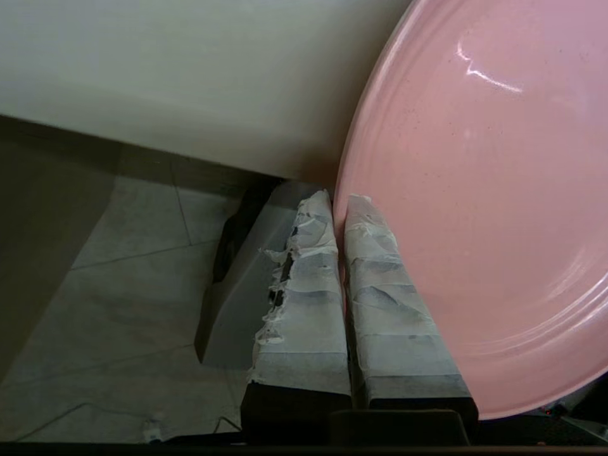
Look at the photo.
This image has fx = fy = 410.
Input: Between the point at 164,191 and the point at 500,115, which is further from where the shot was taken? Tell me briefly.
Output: The point at 164,191 is farther.
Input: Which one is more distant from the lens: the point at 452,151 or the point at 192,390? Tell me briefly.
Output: The point at 192,390 is more distant.
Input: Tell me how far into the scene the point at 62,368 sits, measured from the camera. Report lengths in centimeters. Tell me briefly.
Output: It's 116.3 cm away.
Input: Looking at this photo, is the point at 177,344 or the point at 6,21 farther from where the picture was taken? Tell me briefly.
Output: Probably the point at 177,344.
